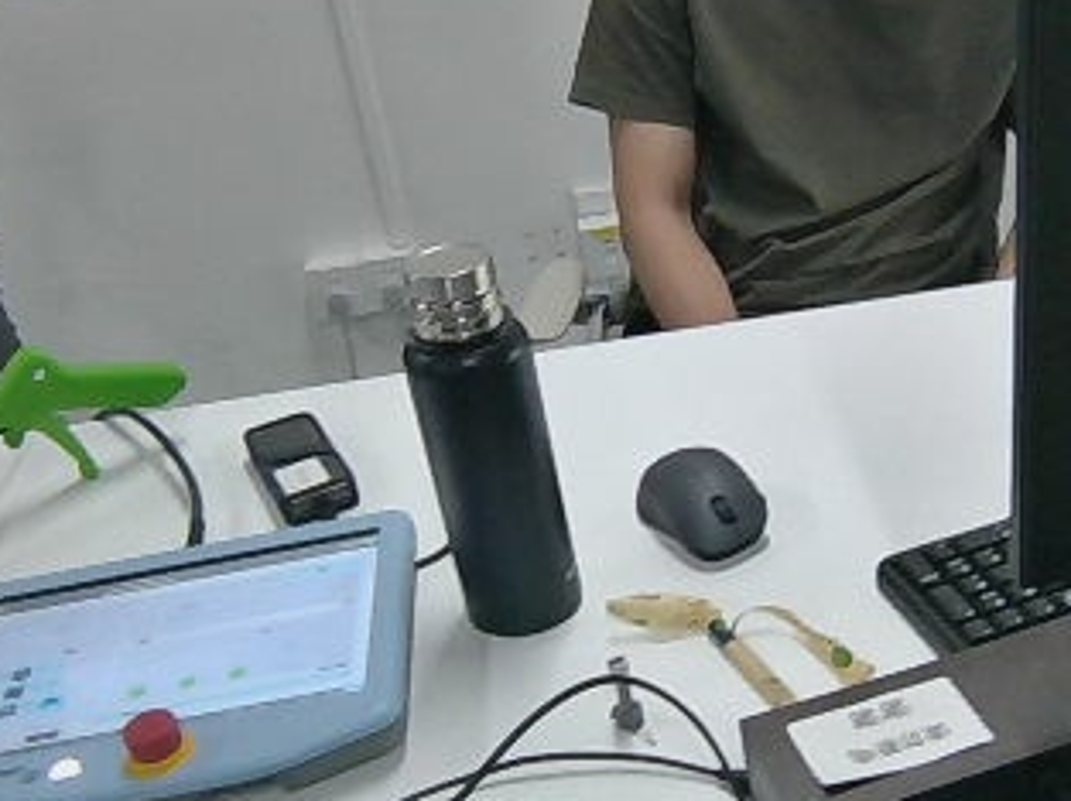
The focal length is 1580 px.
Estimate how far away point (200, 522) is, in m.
1.05
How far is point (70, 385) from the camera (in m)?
1.10
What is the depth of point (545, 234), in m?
2.50
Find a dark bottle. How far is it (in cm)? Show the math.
Location: (470, 361)
Opposite edges: (446, 248), (523, 630)
Size in the image = √((523 − 446)² + (630 − 248)²) = 390 px
Actual size ≈ 22.7 cm
Depth = focal length × actual size / size in the image = 1580 × 22.7 / 390 = 92.0 cm
